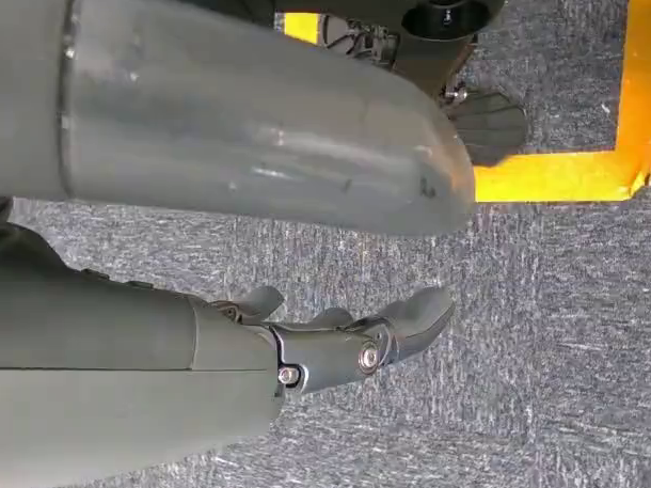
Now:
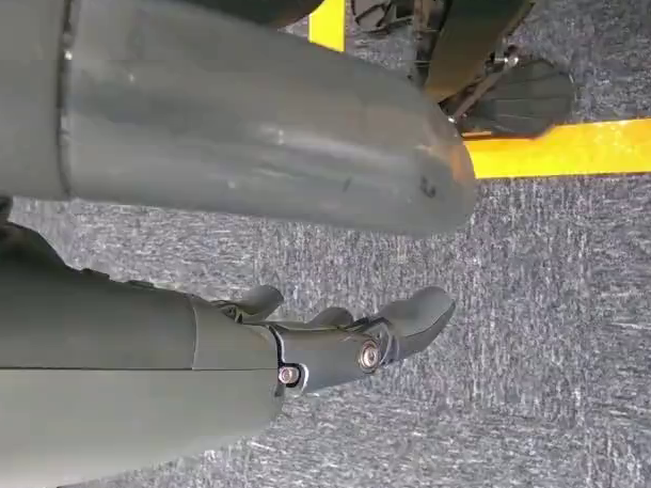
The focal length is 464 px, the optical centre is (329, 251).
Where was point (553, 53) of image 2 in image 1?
[509, 88]
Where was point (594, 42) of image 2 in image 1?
[546, 79]
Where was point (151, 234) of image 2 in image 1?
[122, 247]
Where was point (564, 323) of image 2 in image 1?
[517, 342]
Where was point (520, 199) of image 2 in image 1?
[477, 223]
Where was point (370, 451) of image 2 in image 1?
[332, 466]
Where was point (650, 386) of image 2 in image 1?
[596, 403]
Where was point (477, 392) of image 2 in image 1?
[436, 409]
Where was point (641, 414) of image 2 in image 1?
[588, 431]
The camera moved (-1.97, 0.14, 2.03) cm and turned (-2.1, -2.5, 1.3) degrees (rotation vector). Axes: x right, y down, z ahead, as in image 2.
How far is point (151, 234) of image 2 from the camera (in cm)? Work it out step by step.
Match in image 1: (122, 247)
Lens distortion: small
Without the rotation = (122, 247) rotated by (2.1, 2.5, -1.3) degrees = (145, 235)
Shift in x = 145 - 151 = -6 px, too small to triangulate
Depth by eye ≈ 89.7 cm
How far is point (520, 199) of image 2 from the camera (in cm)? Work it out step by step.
Match in image 1: (477, 223)
Lens distortion: small
Without the rotation = (477, 223) rotated by (2.1, 2.5, -1.3) degrees = (499, 202)
Shift in x = 499 - 520 = -21 px
Pixels from centre = 499 - 329 = 170 px
Depth = (focal length * move right - pixels from centre * move ahead) / shift = (464 * (-1.97) - 170 * 2.03) / (-21) = (-914.08 - 345.1) / (-21) = -1259.18 / (-21) = 60.0 cm
